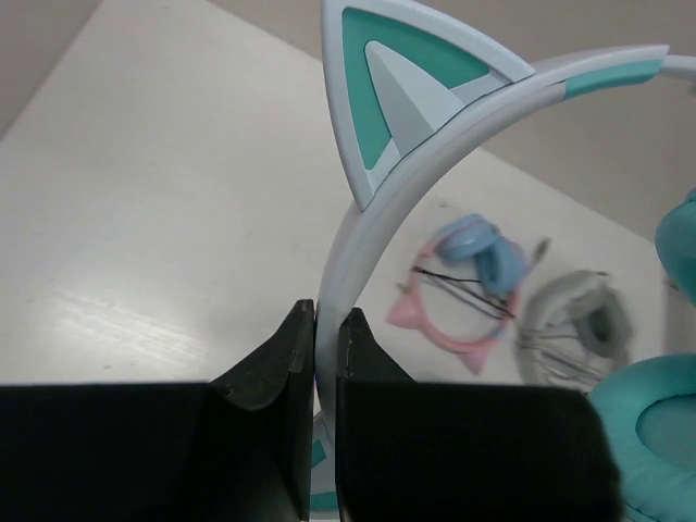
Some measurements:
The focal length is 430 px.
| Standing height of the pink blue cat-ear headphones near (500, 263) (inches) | 3 |
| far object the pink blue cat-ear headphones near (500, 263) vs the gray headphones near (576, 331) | gray headphones |
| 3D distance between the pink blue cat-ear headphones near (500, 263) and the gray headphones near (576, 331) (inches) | 9 |
